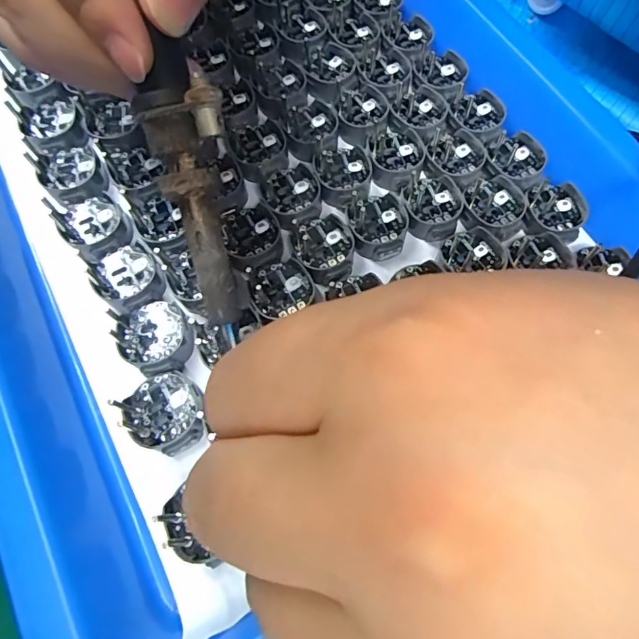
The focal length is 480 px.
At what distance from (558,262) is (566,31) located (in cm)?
12.6

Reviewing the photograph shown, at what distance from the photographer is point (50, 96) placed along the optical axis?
0.23m

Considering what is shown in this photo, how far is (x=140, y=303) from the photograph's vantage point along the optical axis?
0.644 ft

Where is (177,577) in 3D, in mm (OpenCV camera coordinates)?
(-47, 86, 169)

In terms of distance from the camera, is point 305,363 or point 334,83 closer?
point 305,363

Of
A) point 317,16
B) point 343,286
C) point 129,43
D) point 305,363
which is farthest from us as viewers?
point 317,16

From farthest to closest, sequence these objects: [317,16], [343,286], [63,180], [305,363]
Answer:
[317,16]
[63,180]
[343,286]
[305,363]

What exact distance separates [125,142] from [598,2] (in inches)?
8.25

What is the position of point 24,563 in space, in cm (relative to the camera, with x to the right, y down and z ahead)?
(-8.5, 7.0, 15.0)

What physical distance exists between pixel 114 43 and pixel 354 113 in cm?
11.7

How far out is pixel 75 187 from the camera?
0.701 feet

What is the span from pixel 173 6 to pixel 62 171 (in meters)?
0.11

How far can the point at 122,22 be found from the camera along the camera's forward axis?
0.14m

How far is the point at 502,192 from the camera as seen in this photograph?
0.21m

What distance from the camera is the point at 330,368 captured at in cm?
6.9

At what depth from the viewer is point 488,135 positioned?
0.709 feet

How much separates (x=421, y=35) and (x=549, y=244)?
5.28 inches

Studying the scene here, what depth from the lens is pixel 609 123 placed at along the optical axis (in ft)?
0.65

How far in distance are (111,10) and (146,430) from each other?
13.3 centimetres

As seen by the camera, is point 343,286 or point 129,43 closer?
point 129,43

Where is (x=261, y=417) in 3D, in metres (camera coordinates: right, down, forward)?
(-0.009, 0.016, 0.081)

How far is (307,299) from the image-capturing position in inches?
7.64

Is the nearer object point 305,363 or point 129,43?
point 305,363
